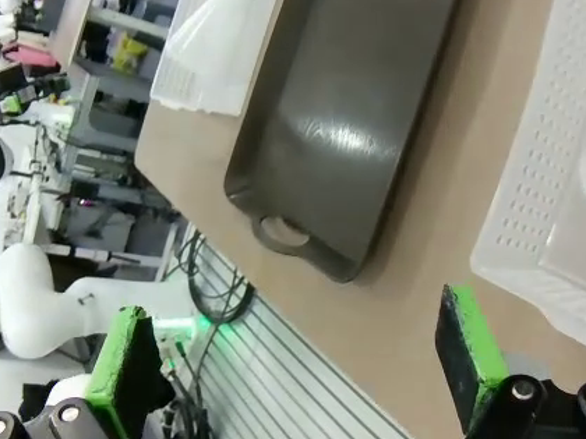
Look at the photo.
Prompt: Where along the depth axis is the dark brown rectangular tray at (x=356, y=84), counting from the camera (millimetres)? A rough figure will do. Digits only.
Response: 531

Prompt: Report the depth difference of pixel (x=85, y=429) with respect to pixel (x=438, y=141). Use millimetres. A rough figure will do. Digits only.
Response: -344

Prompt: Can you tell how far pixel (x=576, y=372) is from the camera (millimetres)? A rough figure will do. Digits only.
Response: 313

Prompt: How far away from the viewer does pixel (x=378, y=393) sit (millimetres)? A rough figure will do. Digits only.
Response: 453

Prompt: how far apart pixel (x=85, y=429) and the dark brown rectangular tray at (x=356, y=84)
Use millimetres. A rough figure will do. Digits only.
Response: 489

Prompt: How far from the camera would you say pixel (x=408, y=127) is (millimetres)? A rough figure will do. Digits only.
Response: 426

